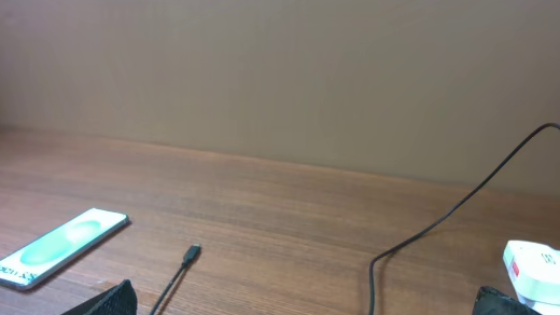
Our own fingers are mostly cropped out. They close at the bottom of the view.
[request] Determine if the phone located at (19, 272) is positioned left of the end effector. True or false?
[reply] true
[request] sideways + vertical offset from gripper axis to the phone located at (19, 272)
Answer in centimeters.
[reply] left by 30.4 cm; down by 17.6 cm
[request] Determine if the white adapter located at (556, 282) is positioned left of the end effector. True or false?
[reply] false
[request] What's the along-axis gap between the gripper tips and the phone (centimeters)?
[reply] 21.8 cm
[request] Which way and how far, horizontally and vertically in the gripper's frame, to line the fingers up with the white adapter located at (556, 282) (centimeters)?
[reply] right by 22.1 cm; down by 14.1 cm
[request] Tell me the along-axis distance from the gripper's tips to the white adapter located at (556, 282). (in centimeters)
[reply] 16.8 cm
